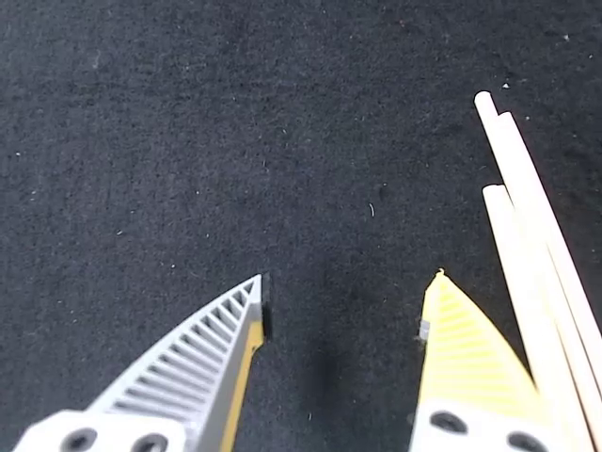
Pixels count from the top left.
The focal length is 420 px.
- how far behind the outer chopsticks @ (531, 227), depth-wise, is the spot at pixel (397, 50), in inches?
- 1.2 inches
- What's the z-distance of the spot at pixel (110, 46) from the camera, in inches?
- 7.6 inches
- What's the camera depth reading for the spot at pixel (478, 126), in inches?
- 6.5 inches
